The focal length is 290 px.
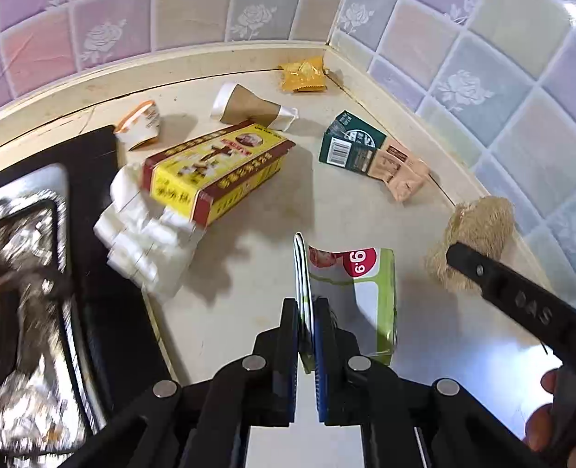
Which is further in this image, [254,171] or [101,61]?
[101,61]

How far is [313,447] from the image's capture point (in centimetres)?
14.2

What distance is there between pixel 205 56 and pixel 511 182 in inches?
14.88

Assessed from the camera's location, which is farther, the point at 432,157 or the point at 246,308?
the point at 432,157

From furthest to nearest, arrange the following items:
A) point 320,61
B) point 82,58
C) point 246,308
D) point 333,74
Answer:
1. point 333,74
2. point 320,61
3. point 82,58
4. point 246,308

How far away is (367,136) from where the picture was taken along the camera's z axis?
246mm

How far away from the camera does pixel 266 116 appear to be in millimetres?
248

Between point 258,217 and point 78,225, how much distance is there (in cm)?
14.8

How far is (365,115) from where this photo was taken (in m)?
0.337

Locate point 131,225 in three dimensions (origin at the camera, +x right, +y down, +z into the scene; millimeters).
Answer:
(-98, -5, 159)

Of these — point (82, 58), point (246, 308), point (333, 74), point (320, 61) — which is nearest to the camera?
point (246, 308)

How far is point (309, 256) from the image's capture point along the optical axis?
12.3 cm

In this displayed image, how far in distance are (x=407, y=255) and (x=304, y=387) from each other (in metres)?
0.141

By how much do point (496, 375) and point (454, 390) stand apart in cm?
20.9

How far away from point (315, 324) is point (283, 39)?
0.385 meters

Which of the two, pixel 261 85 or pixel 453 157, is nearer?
pixel 453 157

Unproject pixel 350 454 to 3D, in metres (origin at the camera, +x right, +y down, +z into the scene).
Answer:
(0.039, 0.144, 0.142)

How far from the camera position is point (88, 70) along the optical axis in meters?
0.231

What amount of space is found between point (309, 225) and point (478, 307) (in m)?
0.178

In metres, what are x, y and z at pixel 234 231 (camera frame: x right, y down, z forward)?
(-0.040, -0.002, 0.213)

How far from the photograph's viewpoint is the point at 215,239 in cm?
20.6

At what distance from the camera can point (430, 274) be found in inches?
8.92

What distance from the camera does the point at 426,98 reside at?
0.893ft
